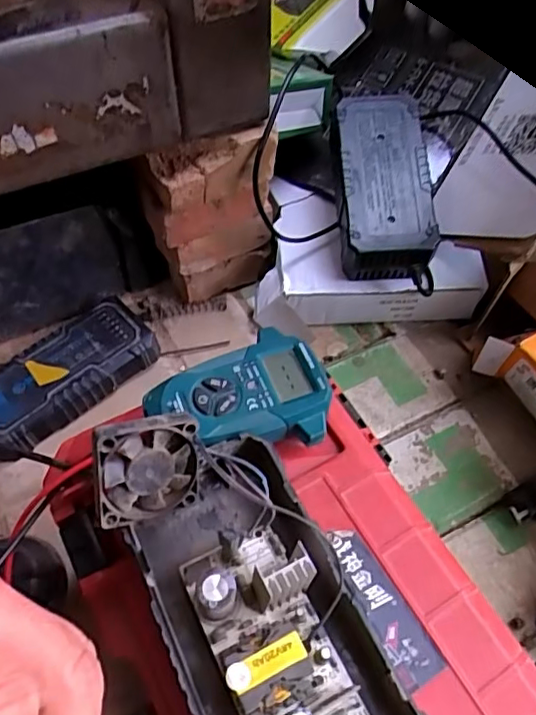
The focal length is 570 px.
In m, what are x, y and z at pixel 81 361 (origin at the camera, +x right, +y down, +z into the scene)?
(-0.177, 0.003, 0.541)

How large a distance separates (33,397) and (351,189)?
35.4cm

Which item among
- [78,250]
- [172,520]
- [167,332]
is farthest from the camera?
[167,332]

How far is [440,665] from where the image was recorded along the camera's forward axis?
284 mm

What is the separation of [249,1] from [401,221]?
0.746 feet

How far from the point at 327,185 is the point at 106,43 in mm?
327

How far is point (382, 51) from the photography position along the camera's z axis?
2.154ft

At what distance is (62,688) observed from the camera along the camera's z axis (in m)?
0.157

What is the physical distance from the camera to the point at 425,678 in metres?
0.280

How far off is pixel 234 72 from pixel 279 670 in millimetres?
404

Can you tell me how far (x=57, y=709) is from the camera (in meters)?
0.155

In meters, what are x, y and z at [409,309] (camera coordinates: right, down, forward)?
(0.148, -0.050, 0.598)

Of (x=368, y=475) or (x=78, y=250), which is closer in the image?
(x=368, y=475)

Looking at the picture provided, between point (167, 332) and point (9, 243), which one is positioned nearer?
point (9, 243)

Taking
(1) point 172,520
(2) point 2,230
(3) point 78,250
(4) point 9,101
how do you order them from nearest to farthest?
(1) point 172,520 < (4) point 9,101 < (2) point 2,230 < (3) point 78,250

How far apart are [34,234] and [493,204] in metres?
0.439

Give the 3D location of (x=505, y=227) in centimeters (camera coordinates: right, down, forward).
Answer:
(22.0, -12.0, 52.9)

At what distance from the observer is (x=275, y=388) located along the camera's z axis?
0.341 meters

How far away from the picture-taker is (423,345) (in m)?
0.602

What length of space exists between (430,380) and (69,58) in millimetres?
418

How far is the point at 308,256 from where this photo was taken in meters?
0.595

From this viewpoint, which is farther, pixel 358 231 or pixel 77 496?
pixel 358 231

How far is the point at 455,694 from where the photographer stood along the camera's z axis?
0.906ft
